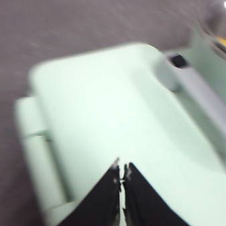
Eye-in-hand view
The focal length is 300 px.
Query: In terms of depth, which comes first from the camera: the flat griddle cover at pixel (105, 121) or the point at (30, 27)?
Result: the flat griddle cover at pixel (105, 121)
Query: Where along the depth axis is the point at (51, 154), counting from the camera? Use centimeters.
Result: 29.5 centimeters
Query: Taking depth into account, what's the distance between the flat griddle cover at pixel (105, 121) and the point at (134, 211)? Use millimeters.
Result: 214 millimeters
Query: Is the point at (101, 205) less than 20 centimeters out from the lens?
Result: yes
